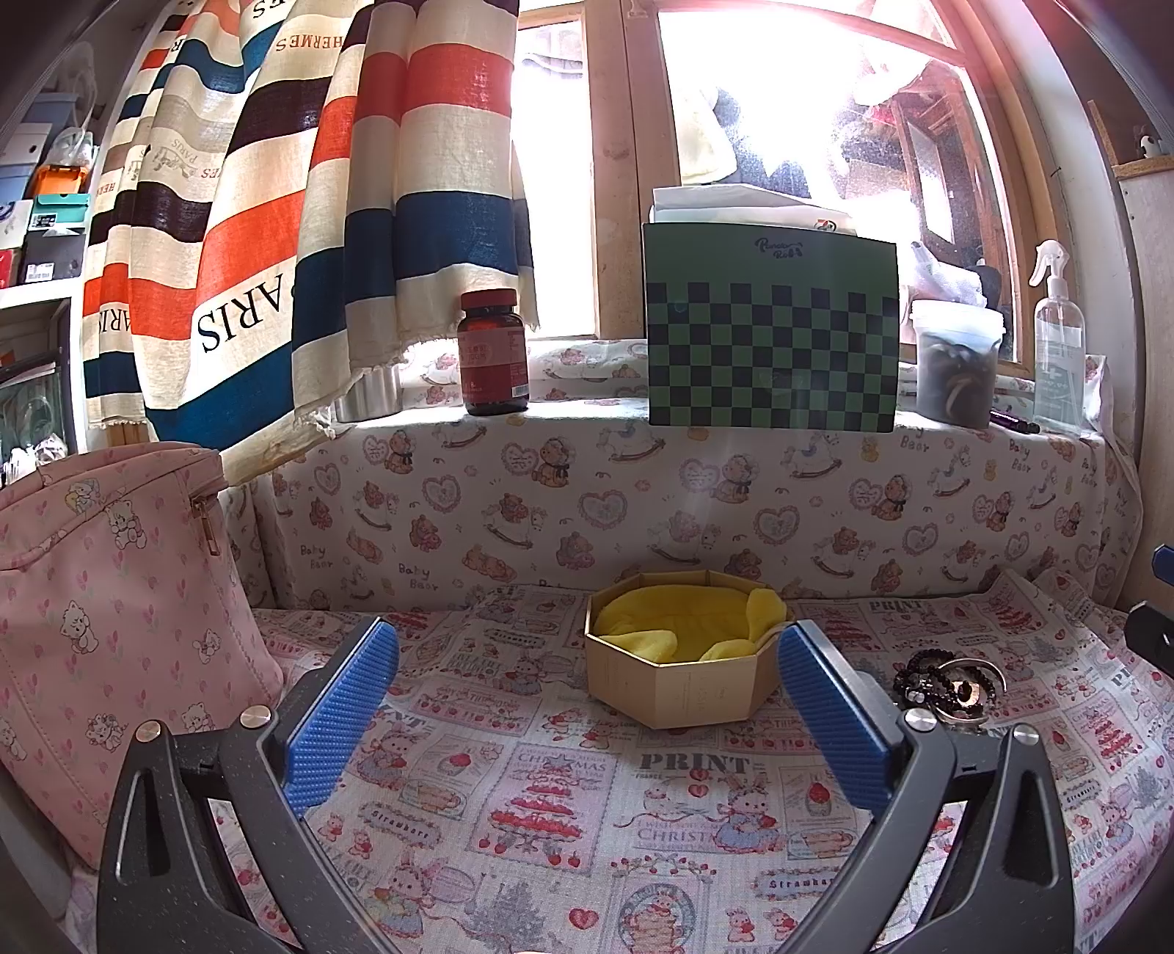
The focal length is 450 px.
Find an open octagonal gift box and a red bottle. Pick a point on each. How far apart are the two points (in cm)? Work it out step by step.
Open octagonal gift box: at (679, 672), depth ≈ 19.9 cm
Red bottle: at (494, 353), depth ≈ 33.9 cm
Offset in the image plane ≈ 22.7 cm
Depth offset = 33.9 − 19.9 = 14.0 cm
Straight-line distance = √(offset in the image plane² + depth offset²) = √(22.7² + 14.0²) = 26.7 cm
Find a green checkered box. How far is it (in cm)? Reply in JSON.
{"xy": [771, 331], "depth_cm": 25.2}
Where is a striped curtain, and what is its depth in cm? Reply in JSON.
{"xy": [294, 206], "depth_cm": 29.7}
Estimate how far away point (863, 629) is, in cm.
27.7
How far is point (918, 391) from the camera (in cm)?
32.2
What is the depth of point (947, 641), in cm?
23.7
